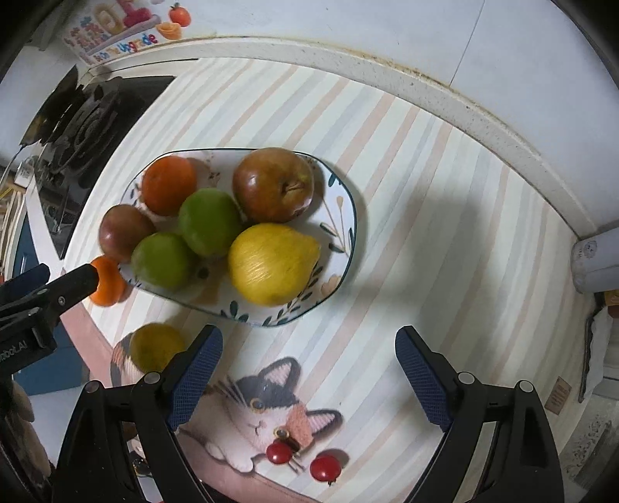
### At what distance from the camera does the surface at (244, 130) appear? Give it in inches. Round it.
10 inches

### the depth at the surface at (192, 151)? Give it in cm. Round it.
22 centimeters

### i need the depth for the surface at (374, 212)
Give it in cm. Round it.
22 centimeters

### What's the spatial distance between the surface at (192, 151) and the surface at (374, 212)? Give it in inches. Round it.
8 inches

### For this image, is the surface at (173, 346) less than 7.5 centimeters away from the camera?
no

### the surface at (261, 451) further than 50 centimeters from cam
no

